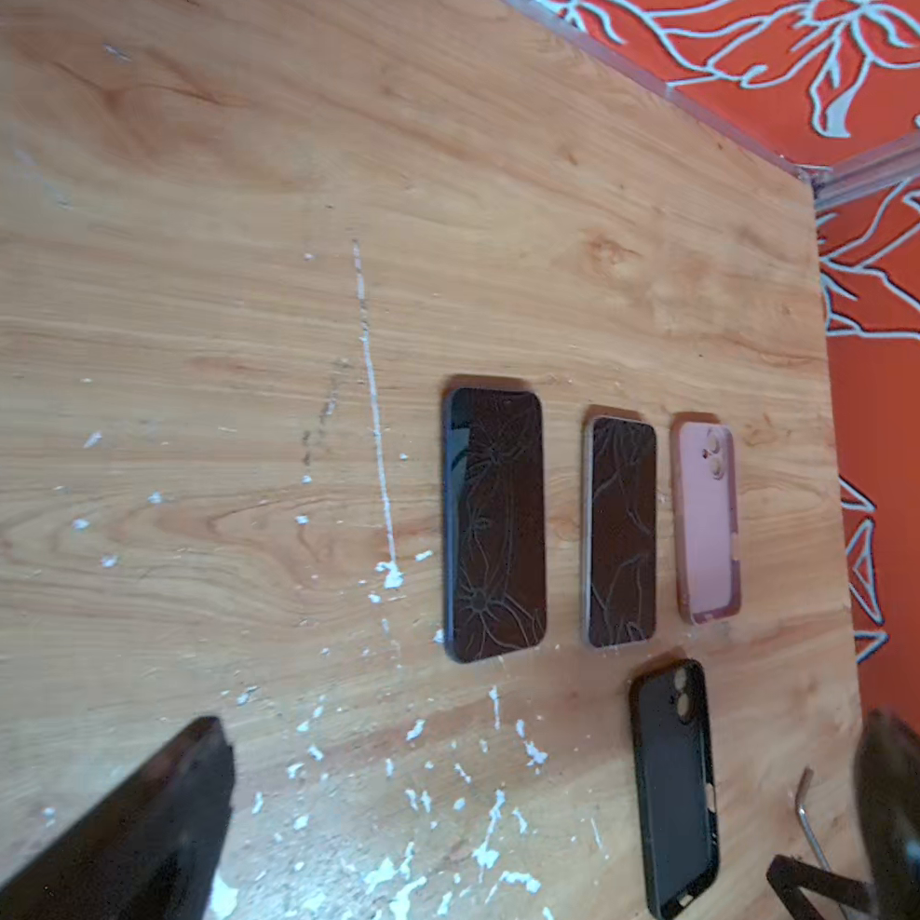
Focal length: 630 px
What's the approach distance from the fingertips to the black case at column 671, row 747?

9.3 inches

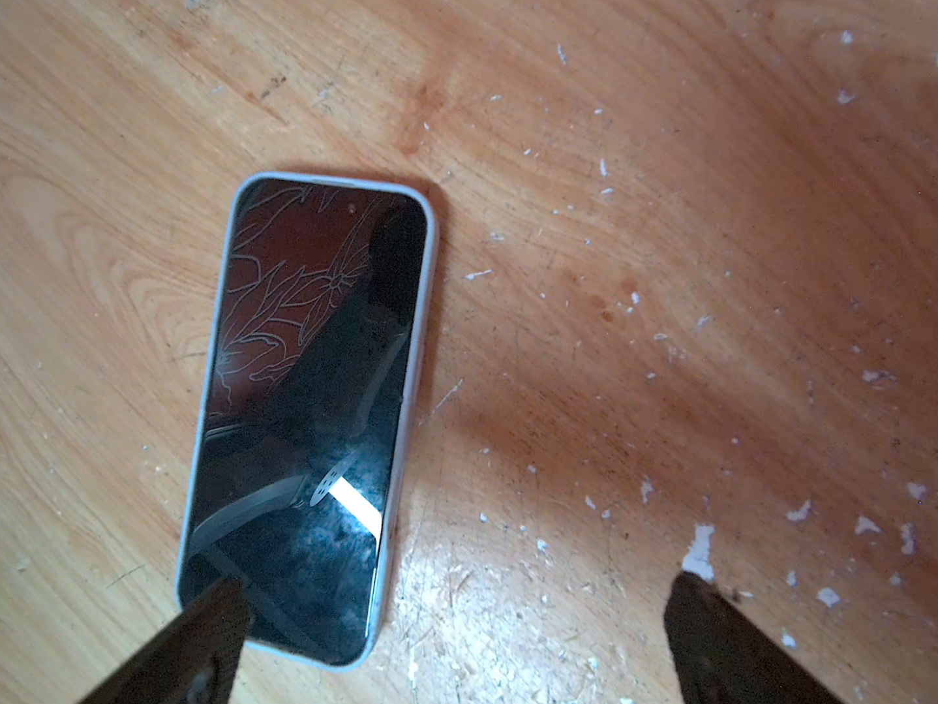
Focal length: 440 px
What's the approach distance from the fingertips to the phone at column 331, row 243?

3.4 inches

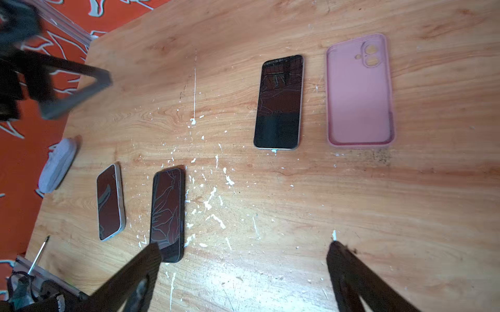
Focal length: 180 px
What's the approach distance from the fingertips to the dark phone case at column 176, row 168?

8.7 inches

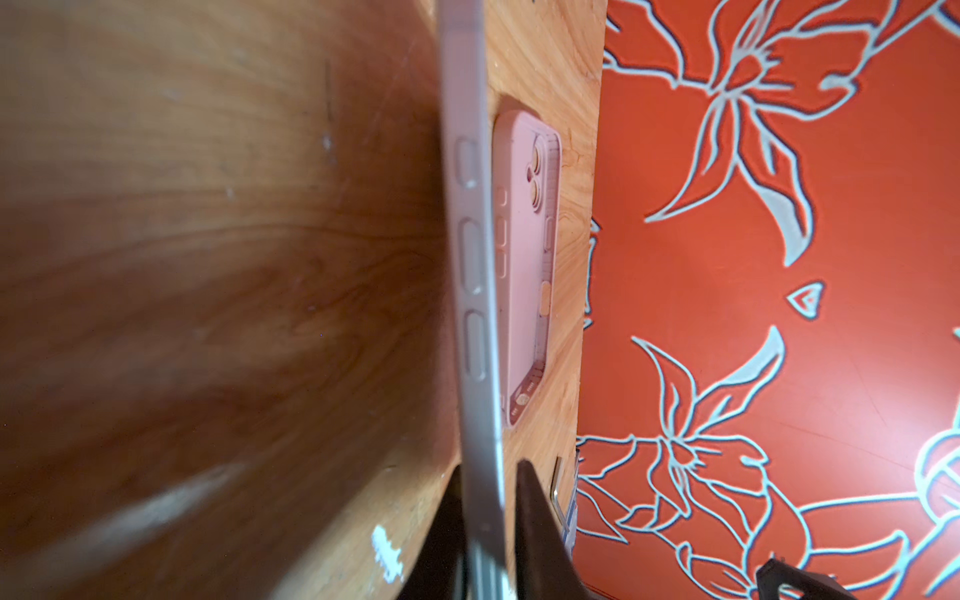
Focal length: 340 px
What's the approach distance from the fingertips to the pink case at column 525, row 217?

4.5 inches

